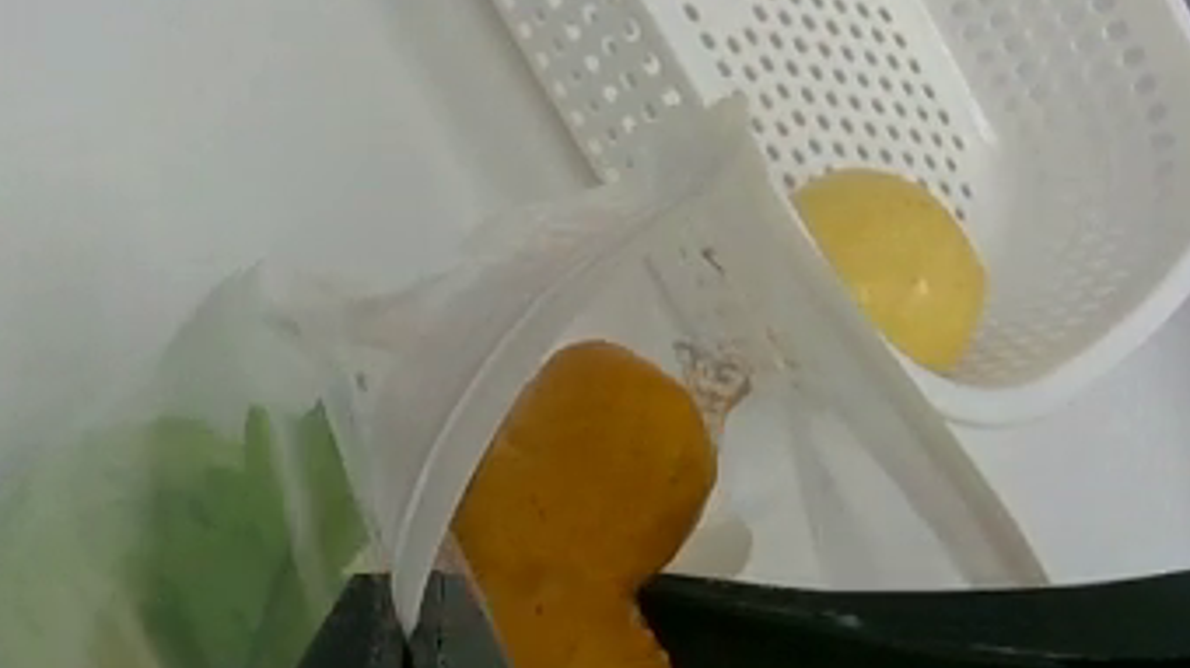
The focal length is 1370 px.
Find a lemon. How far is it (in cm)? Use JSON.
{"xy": [883, 232], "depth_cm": 41.9}
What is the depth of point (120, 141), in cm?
39.0
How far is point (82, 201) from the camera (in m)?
0.38
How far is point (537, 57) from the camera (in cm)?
44.5
